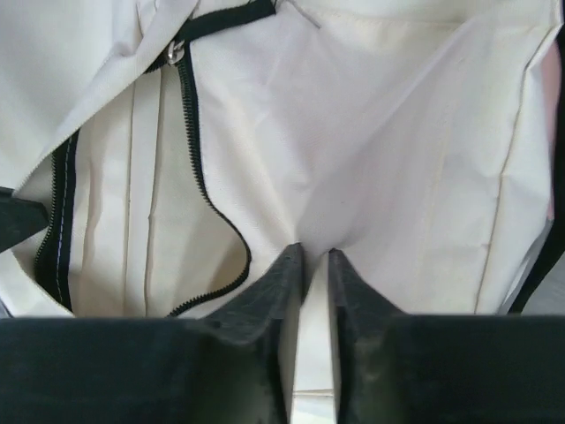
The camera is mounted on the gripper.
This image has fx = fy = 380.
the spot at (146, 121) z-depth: 23.6 cm
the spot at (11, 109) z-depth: 29.2 cm
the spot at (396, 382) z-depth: 3.6 cm
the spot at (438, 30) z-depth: 19.5 cm
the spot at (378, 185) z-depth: 19.9 cm
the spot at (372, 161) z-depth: 19.7 cm
